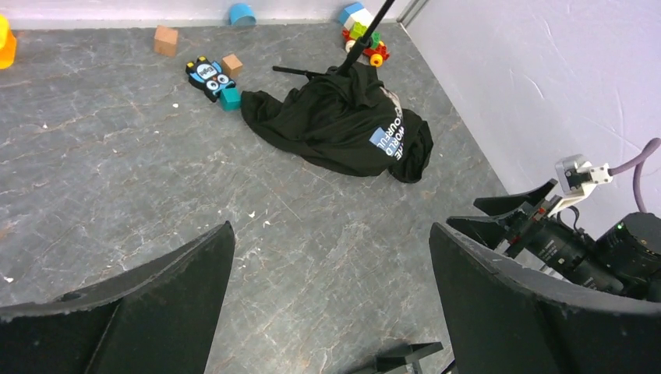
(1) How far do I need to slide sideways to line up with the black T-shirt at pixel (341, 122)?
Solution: Right 0.5 inches
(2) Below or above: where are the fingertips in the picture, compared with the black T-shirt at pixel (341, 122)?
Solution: Below
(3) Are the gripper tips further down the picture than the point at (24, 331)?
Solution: No
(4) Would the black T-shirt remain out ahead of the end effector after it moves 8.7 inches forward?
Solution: Yes
